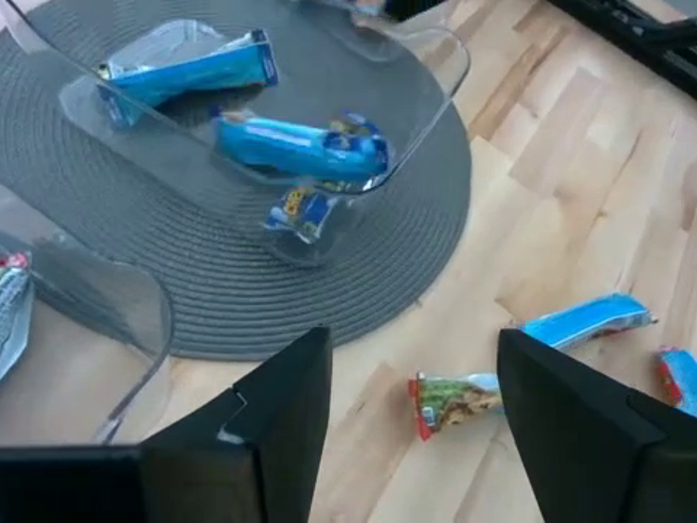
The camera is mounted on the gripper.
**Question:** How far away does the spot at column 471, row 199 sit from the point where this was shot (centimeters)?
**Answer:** Close to 39.0 centimeters.

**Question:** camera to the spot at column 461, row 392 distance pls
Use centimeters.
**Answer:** Around 28.2 centimeters.

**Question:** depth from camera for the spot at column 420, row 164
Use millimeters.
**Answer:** Somewhere near 393 millimeters.

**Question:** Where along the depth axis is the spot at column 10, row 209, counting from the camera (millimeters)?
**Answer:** Looks like 298 millimeters.

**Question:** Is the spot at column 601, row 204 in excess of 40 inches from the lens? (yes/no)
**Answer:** no

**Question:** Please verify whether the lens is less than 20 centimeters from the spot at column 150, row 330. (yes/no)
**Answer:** no

